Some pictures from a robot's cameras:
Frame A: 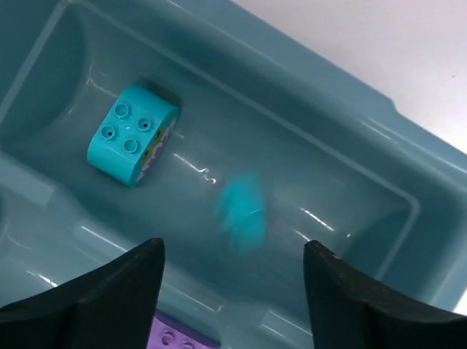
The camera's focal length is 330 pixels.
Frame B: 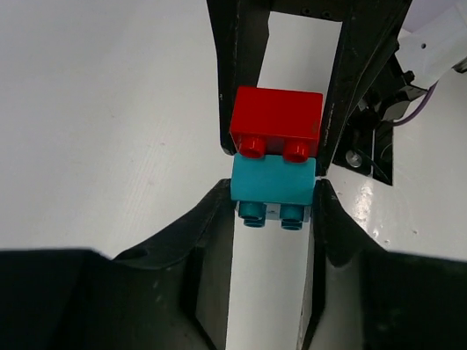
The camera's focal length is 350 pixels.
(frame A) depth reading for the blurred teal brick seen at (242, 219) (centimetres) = 23.5
